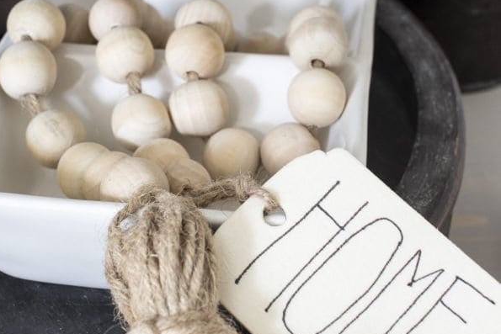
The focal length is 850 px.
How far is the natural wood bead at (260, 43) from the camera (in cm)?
43.7
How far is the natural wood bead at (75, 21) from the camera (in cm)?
42.9
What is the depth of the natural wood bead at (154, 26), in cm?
44.0
